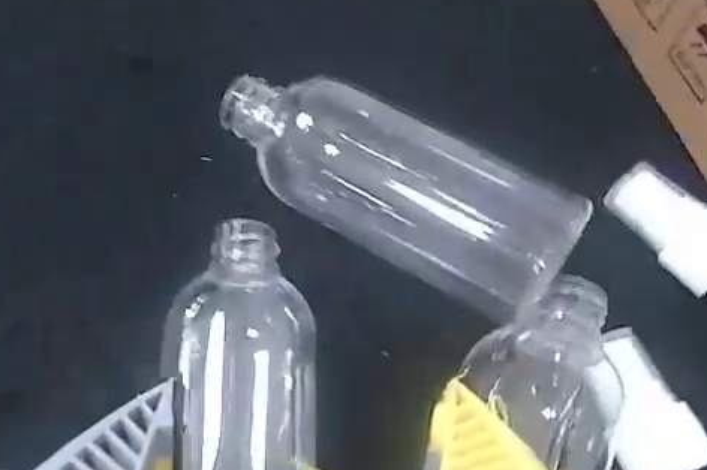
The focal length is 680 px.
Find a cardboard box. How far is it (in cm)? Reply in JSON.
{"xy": [677, 11], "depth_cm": 22.6}
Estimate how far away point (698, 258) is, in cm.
20.9
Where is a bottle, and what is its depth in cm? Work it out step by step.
Location: (454, 216)
Endpoints: (222, 100), (557, 267)
Apparent span = √((557 − 222)² + (267 − 100)²) = 374 px
Actual span ≈ 11.3 cm
Depth = focal length × actual span ÷ apparent span = 680 × 11.3 ÷ 374 = 20.5 cm
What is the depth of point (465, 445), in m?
0.12
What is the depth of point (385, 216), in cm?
21.0
